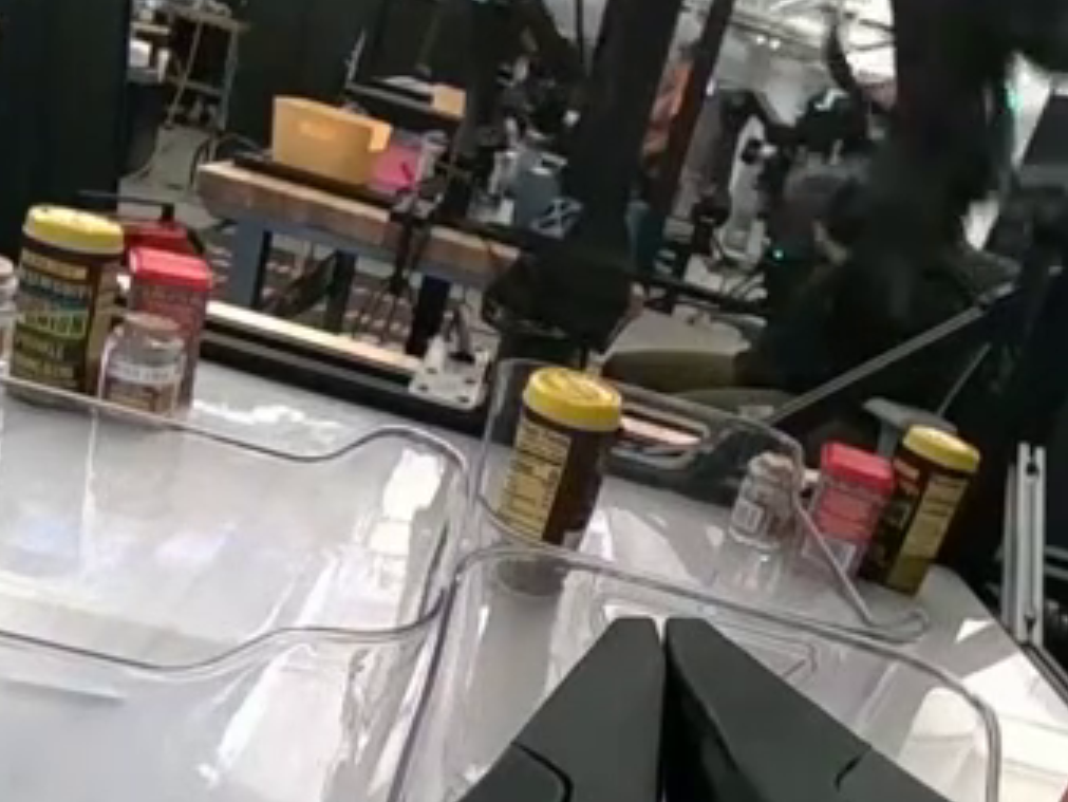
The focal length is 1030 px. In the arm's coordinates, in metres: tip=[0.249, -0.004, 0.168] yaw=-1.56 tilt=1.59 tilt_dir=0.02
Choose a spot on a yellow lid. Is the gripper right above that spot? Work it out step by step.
Yellow lid: pixel (572, 397)
Where the gripper would land: below the picture
Offset right in the picture ≈ 0.003 m
Offset up in the picture ≈ 0.380 m
Picture right, in the arm's axes = (cos(yaw), sin(yaw)) = (cos(-1.56), sin(-1.56)) = (0.011, -1.000)
Picture up, in the arm's axes = (-sin(yaw), cos(yaw)) = (1.000, 0.011)
Move = offset right × picture right + offset up × picture up = 0.003 × (0.011, -1.000) + 0.380 × (1.000, 0.011) = (0.380, 0.001) m
New position = tip + move = (0.249, -0.004) + (0.380, 0.001) = (0.629, -0.003) m
Length of the move = √(0.380² + 0.001²) = 0.380 m
Lined up (within 0.02 m)? 0.380 ≥ 0.02, so no
